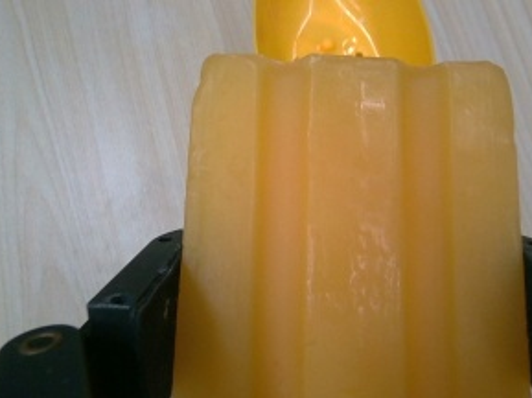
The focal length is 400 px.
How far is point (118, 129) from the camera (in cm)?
22.3
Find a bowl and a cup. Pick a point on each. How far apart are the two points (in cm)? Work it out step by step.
Bowl: at (341, 30), depth ≈ 19.5 cm
Cup: at (346, 257), depth ≈ 7.6 cm
Offset across the image ≈ 10.1 cm
Depth offset = 19.5 - 7.6 = 11.9 cm
Straight-line distance = sqrt(offset across the image^2 + depth offset^2) = sqrt(10.1^2 + 11.9^2) = 15.6 cm
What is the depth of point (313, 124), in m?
0.08
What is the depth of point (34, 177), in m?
0.22
